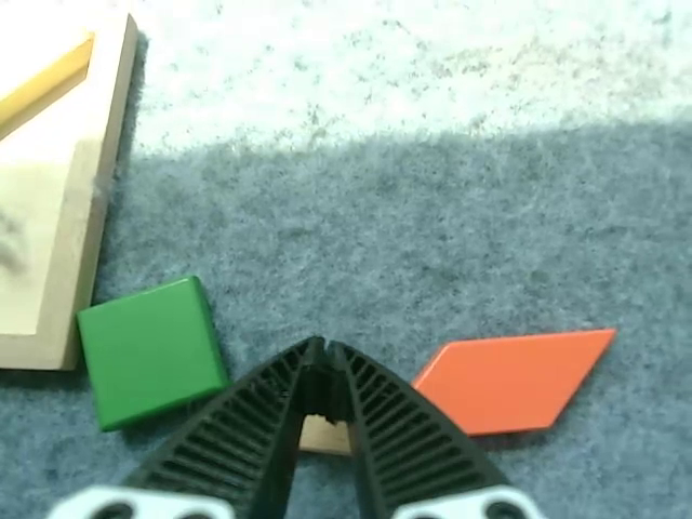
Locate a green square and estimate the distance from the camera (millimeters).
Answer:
(152,350), 136 millimeters

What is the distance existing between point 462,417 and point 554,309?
0.04 meters

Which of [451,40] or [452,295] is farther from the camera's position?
[451,40]

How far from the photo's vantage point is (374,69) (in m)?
0.17

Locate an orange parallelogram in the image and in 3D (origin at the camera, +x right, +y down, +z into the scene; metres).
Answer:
(514, 378), at (0.043, 0.033, 0.134)

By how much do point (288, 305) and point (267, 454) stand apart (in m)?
0.06

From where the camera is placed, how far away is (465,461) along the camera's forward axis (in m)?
0.09

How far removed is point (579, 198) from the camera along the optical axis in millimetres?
156

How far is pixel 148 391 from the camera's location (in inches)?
5.25

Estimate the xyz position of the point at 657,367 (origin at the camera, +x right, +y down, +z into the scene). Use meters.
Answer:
(0.087, 0.031, 0.143)

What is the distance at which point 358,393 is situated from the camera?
10.4 cm

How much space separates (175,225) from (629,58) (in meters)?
0.16

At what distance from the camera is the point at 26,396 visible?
142 millimetres

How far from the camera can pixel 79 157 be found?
0.15 meters

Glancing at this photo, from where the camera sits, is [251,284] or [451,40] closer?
[251,284]

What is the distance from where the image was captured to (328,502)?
0.13m

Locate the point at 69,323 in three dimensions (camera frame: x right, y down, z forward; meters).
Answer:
(-0.082, 0.018, 0.139)

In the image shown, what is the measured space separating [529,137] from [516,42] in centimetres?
3.7

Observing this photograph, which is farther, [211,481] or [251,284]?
[251,284]
